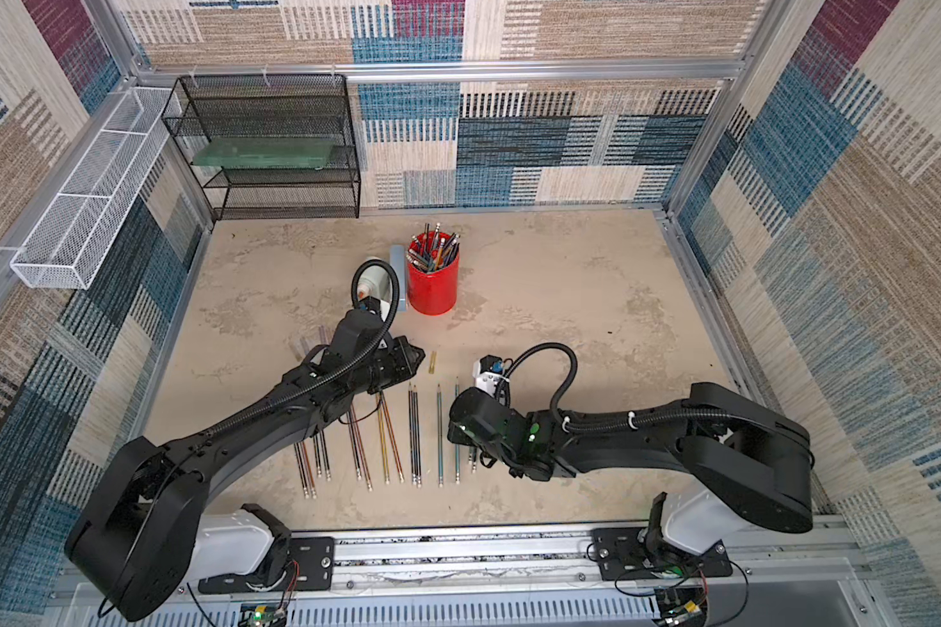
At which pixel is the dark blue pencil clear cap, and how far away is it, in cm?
(409, 388), 93.4 cm
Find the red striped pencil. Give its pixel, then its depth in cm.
(310, 478), 83.1 cm
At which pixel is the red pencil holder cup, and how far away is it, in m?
(433, 256), 0.960 m
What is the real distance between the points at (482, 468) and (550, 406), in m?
0.27
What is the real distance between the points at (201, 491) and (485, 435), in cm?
37.5
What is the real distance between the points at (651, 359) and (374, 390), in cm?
57.9
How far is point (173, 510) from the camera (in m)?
0.41
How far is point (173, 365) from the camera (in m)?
0.98
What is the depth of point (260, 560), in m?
0.63
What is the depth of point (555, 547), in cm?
78.2
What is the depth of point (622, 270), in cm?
111.2
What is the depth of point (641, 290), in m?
1.07
